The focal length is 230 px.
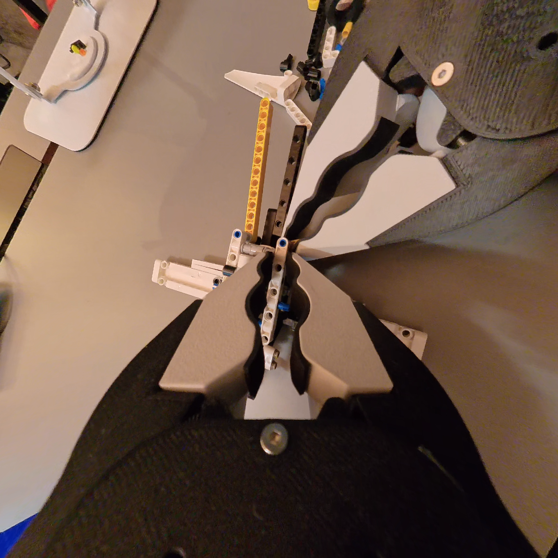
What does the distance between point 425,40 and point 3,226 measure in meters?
0.503

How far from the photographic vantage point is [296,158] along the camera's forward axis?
0.169m

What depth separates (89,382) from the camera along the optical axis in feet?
0.802

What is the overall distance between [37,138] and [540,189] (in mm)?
562

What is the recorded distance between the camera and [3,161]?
0.352 m

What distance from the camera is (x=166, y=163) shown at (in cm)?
25.2

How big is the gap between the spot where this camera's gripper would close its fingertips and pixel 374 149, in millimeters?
77

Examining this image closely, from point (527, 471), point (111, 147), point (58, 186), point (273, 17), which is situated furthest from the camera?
point (58, 186)

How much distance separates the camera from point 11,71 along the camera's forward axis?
1.761 meters

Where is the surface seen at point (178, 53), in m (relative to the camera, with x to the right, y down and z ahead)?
(-0.115, -0.258, 0.268)

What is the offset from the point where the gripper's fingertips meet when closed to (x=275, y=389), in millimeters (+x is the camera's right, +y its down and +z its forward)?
(-2, 102, 33)

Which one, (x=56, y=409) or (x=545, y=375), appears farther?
(x=56, y=409)

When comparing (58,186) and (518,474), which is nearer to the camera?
(518,474)

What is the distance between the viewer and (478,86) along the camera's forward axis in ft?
0.231

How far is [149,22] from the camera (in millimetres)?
291

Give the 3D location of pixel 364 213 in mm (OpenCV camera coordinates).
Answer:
(40, -31, 110)

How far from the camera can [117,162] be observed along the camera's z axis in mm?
276

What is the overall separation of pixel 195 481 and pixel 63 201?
15.16 inches

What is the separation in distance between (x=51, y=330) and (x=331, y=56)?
40.4cm

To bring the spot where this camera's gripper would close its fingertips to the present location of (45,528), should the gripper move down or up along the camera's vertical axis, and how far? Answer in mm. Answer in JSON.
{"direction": "down", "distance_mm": 59}

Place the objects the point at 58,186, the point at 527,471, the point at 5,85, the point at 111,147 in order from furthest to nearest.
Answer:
the point at 5,85, the point at 58,186, the point at 111,147, the point at 527,471

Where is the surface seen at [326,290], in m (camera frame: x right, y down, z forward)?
(0.021, 0.005, 0.102)

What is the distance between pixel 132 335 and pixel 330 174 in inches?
9.29

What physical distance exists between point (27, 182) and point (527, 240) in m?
0.550

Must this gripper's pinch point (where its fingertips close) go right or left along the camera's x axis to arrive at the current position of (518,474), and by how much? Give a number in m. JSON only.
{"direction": "right", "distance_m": 0.139}

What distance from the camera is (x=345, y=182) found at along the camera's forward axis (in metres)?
0.147

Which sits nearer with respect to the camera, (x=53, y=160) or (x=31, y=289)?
(x=31, y=289)
